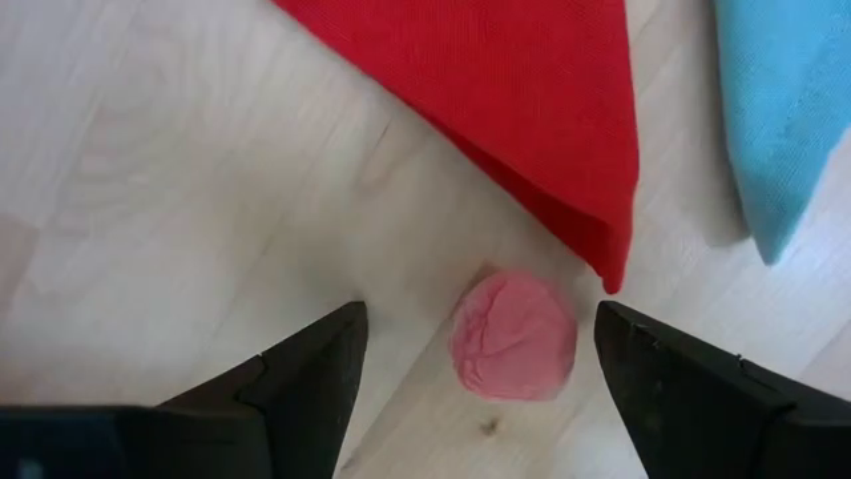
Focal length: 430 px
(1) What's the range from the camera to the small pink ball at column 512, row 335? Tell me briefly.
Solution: Looks like 0.093 m.
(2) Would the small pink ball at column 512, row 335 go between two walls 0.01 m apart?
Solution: No.
